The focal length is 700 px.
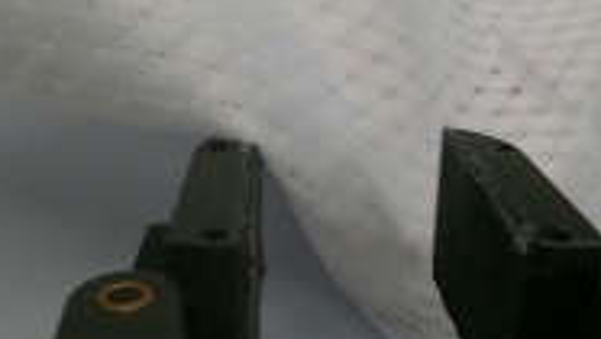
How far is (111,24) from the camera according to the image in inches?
4.97

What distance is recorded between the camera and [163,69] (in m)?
0.118

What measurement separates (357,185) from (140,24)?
5.5 cm

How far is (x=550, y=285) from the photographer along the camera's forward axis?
80 mm

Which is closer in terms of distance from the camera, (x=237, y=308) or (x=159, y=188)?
(x=237, y=308)

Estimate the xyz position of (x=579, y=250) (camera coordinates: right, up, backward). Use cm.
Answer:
(3.1, -0.9, -7.8)

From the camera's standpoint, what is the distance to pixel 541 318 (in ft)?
0.265

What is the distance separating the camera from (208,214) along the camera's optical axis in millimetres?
86

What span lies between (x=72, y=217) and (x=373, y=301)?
0.070 metres

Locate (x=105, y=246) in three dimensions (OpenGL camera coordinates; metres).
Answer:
(-0.044, -0.017, -0.156)

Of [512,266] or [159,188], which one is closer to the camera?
[512,266]

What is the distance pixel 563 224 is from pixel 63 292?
10.4 cm

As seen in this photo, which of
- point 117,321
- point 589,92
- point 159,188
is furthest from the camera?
point 589,92

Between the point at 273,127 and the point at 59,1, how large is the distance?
0.152ft

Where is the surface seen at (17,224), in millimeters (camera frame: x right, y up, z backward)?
(-61, -12, -150)

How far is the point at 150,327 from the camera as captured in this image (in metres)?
0.069

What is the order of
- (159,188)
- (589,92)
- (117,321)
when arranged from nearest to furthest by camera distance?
(117,321) → (159,188) → (589,92)

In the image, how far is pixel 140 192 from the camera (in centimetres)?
16.6

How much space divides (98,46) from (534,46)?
14.4 cm

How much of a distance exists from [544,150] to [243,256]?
0.142 m

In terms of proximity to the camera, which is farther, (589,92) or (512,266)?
(589,92)

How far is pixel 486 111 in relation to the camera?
0.200 m

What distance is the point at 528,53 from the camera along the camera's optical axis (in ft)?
0.711
